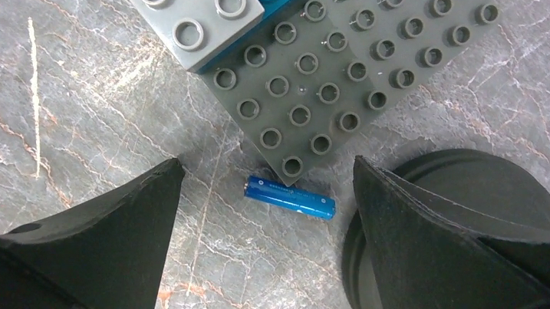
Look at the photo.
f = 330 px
> What's the spacing between the jaw tips and the grey studded plate at (x=314, y=87)? Reply in plain English.
Looks like 4.0 cm.
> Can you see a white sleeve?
No.
